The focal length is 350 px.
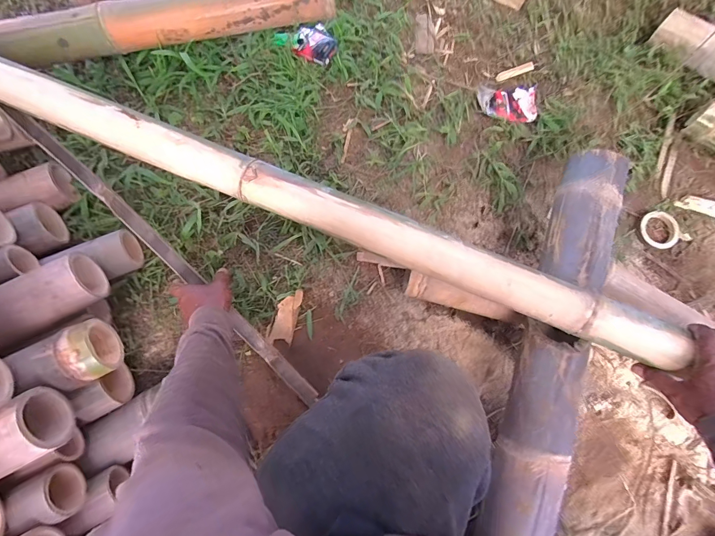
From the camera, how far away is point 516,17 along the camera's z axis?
858mm

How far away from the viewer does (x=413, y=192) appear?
2.384 ft

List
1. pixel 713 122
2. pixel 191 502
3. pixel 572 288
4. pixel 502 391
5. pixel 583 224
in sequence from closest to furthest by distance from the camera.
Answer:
pixel 191 502
pixel 572 288
pixel 583 224
pixel 502 391
pixel 713 122

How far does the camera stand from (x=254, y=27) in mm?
699

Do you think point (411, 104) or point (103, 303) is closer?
point (103, 303)

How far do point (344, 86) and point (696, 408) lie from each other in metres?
0.831

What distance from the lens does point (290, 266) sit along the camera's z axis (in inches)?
27.19

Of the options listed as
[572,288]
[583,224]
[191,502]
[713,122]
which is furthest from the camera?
[713,122]

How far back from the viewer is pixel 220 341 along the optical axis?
0.463 meters

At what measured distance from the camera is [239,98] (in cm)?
77.2

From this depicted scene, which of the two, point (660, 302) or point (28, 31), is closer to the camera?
point (660, 302)

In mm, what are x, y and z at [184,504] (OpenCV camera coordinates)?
(-87, 119, 174)

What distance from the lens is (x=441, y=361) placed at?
28.7 centimetres

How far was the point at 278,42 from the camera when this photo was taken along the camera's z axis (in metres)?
0.778

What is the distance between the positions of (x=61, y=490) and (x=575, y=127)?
3.645 feet

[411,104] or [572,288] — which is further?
[411,104]

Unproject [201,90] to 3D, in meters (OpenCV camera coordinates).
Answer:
(-0.350, -0.397, 0.773)

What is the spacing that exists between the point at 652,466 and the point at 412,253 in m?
0.611

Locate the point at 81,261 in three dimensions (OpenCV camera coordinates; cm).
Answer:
(-44.6, -1.0, 55.8)

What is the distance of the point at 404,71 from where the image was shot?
2.610 ft

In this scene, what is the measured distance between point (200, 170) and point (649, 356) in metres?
0.712

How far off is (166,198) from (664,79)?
45.47 inches

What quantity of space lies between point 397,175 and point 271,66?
379 millimetres
